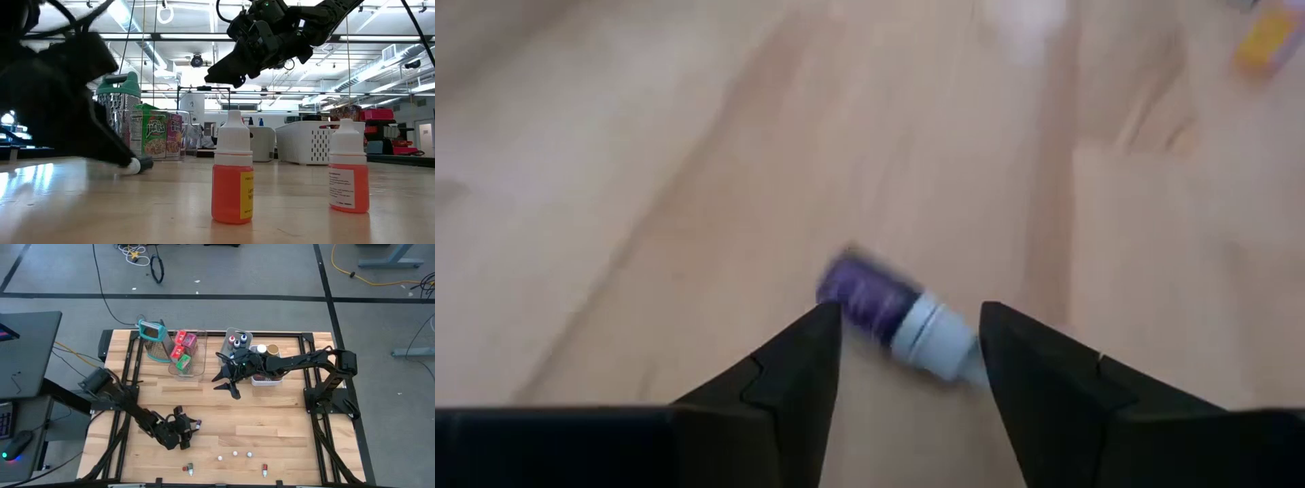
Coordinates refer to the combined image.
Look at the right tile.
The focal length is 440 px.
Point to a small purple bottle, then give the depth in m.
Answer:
(897,313), 0.116 m

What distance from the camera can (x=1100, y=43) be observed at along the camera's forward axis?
0.708ft

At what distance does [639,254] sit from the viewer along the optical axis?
14.6 centimetres

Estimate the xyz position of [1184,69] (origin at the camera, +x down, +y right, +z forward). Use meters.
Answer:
(-0.084, 0.146, 0.205)

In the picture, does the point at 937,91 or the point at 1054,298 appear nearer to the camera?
the point at 1054,298

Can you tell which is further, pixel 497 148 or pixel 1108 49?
pixel 1108 49

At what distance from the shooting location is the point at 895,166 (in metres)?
0.169

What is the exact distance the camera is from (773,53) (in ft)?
0.687

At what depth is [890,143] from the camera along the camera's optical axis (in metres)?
0.176

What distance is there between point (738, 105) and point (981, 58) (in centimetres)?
11.5

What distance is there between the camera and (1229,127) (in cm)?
18.3

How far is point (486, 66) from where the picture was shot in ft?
0.665

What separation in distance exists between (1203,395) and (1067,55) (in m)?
0.161

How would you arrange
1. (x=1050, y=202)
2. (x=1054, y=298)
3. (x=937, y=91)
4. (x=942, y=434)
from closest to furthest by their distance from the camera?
1. (x=942, y=434)
2. (x=1054, y=298)
3. (x=1050, y=202)
4. (x=937, y=91)

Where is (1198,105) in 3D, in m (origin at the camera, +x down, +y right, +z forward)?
(-0.062, 0.142, 0.190)

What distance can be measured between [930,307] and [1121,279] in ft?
0.230

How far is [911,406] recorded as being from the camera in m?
0.120

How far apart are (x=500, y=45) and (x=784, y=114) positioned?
153 mm
